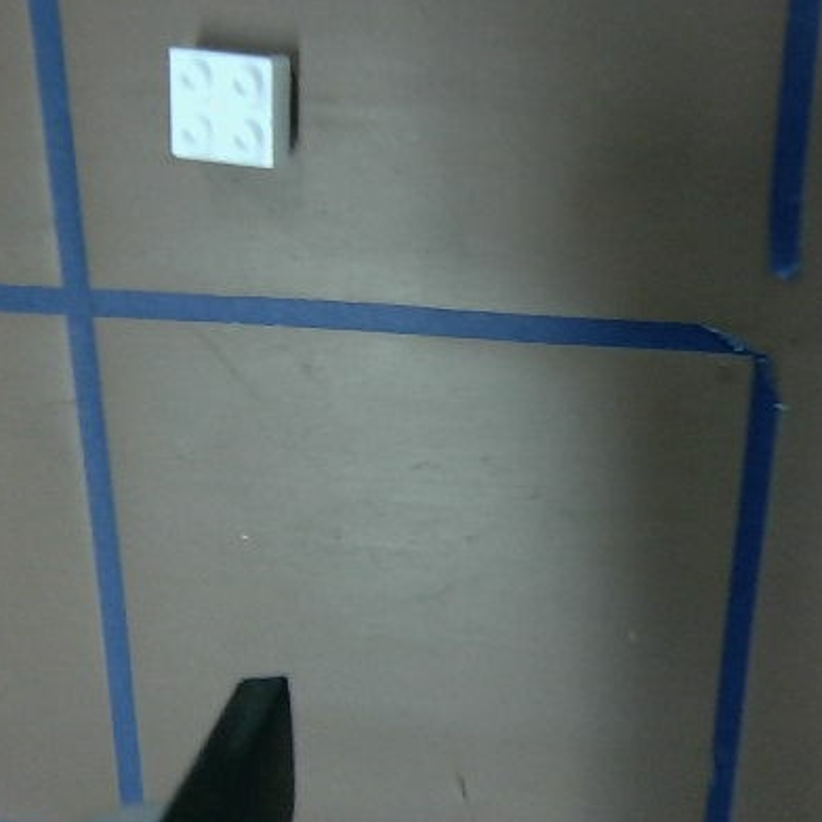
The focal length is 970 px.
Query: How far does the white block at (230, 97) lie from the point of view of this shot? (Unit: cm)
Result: 30.4cm or so.
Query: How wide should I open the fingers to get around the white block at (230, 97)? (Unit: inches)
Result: I'd say 1.4in.
